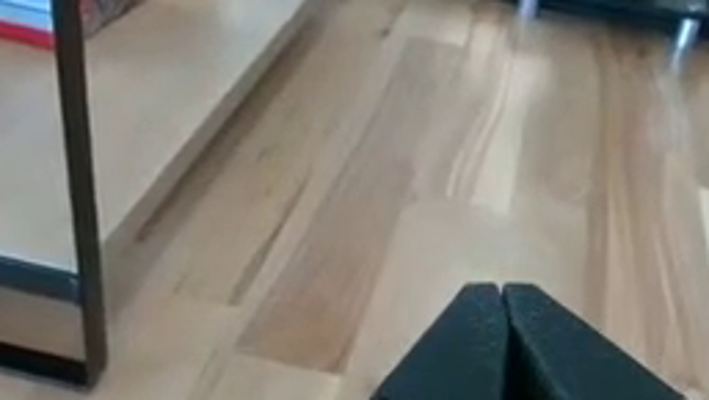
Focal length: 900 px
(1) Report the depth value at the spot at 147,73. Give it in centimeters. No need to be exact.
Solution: ~37 cm
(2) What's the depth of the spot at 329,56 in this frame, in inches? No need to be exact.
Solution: ~20 in
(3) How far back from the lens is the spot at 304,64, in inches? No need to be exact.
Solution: ~19 in
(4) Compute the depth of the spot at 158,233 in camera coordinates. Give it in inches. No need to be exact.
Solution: ~14 in
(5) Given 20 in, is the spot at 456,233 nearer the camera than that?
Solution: yes
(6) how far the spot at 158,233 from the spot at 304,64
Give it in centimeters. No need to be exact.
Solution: ~17 cm
